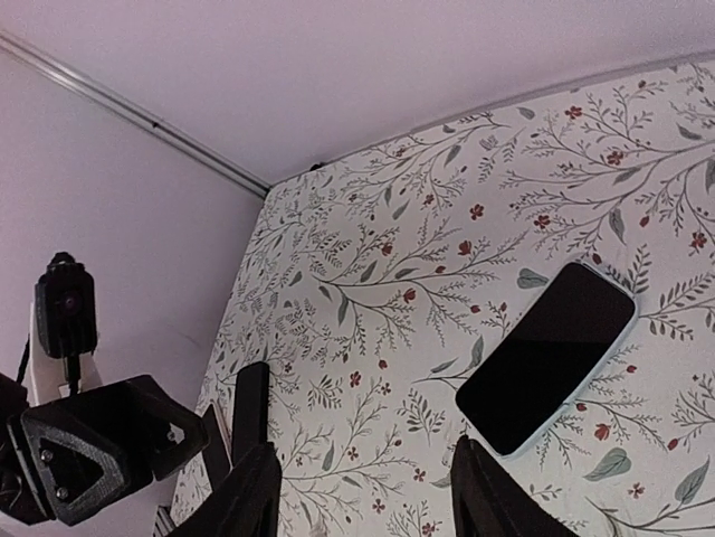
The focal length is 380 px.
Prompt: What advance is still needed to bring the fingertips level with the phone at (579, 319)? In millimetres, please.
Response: 137

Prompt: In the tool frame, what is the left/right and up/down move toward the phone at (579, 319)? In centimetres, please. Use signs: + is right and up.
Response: [15.6, -4.8]

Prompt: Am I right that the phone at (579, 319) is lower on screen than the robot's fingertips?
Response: no

